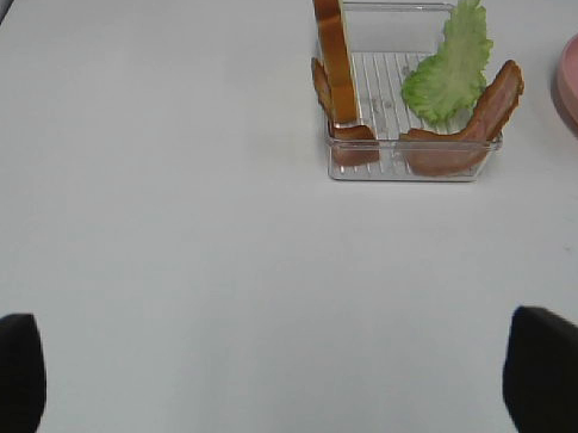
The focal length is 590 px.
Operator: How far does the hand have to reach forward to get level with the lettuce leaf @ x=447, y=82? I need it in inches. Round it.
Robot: 16 inches
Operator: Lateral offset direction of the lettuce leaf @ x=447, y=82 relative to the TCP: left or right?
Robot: Right
